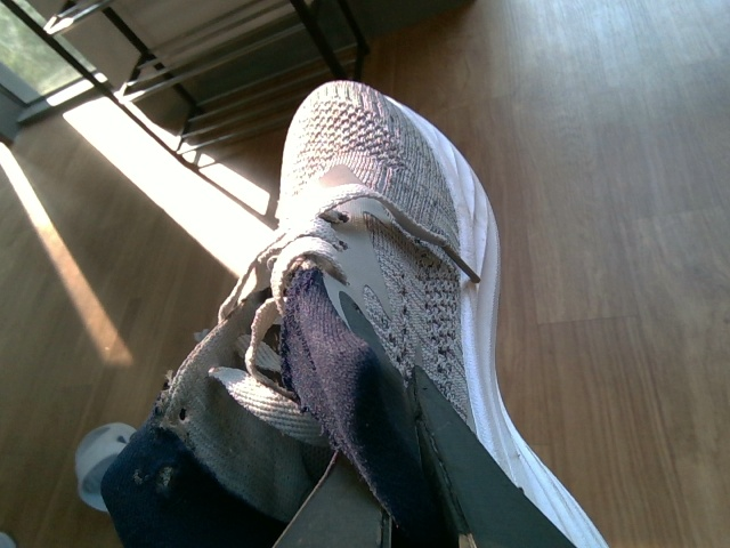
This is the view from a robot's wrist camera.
Estimate, in the real 3D scene, the distance from the surface at <599, 26> to the surface at <491, 421>. Measure in millimetres. A rough figure will do. Answer in a sentence.
A string stretched from the surface at <599, 26> to the surface at <491, 421> would measure 877 millimeters.
How far away does the surface at <201, 509> sit from the point where this was shot (millimetres)? A rough figure will do. Answer in a sentence.
In this image, the depth of the surface at <201, 509> is roughly 99 millimeters.
Please tell me whether the surface at <337, 330> or the surface at <707, 376> is farther from the camera. Answer in a sentence.
Seen from the camera, of the surface at <337, 330> and the surface at <707, 376> the further one is the surface at <707, 376>.
Okay, the surface at <575, 80> versus the surface at <491, 421>: which one's closer to the camera? Answer in a sentence.
For the surface at <575, 80> versus the surface at <491, 421>, closer to the camera is the surface at <491, 421>.
